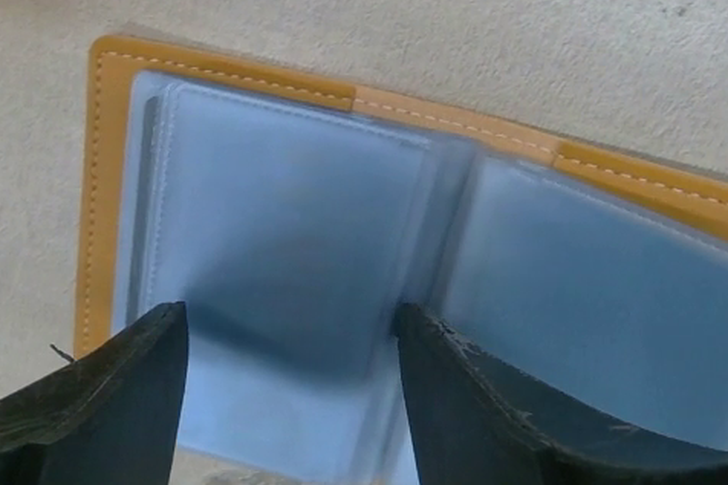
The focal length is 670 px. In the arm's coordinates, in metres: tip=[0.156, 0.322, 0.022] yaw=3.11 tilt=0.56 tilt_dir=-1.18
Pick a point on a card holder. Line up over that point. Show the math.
Card holder: pixel (312, 214)
Spot straight below the gripper: (295, 320)
Gap right in the picture ≈ 0.003 m
Gap up in the picture ≈ 0.026 m
Picture right, in the arm's axes = (cos(yaw), sin(yaw)) = (cos(3.11), sin(3.11)) = (-1.000, 0.032)
Picture up, in the arm's axes = (-sin(yaw), cos(yaw)) = (-0.032, -1.000)
Move = gap right · picture right + gap up · picture up = 0.003 · (-1.000, 0.032) + 0.026 · (-0.032, -1.000) = (-0.004, -0.026) m
Target = tip + move = (0.156, 0.322) + (-0.004, -0.026) = (0.152, 0.296) m
Distance to move = √((-0.004)² + (-0.026)²) = 0.026 m
Already lined up (within 0.02 m)? 0.026 ≥ 0.02, so no
